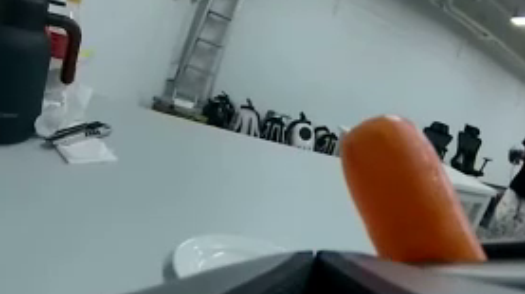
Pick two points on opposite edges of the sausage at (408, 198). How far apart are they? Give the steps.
Physical size ≈ 4.2 cm
Edge pixels: (362, 221), (449, 178)
Size in the image = √((449 − 362)² + (221 − 178)²) = 97 px
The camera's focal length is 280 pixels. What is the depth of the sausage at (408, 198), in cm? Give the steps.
Depth = focal length × physical size / size in the image = 280 × 4.2 / 97 = 12.1 cm
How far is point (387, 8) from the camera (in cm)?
392.7
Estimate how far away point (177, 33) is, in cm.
297.9
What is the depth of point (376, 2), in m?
3.858
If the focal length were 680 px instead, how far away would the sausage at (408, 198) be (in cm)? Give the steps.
Depth = focal length × physical size / size in the image = 680 × 4.2 / 97 = 29.4 cm
